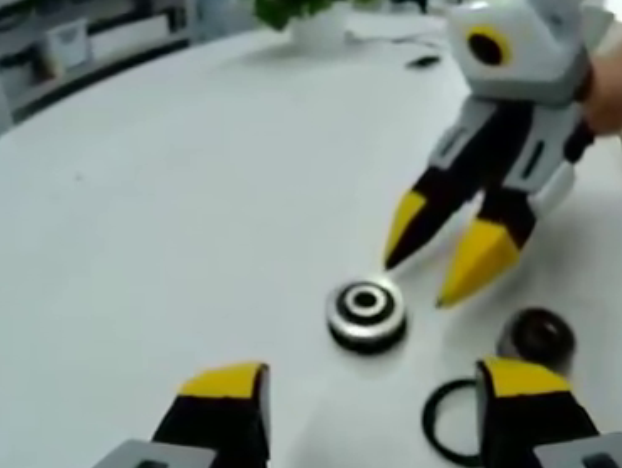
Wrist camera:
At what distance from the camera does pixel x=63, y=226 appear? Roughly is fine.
29 cm
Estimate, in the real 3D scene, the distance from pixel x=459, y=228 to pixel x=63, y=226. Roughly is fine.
36 cm
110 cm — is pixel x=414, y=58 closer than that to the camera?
yes
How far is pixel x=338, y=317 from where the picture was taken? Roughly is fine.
17 cm
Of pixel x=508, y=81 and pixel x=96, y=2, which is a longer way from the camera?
pixel x=96, y=2
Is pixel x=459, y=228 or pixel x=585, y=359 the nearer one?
pixel x=585, y=359
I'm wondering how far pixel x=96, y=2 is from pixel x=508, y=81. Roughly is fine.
281 cm
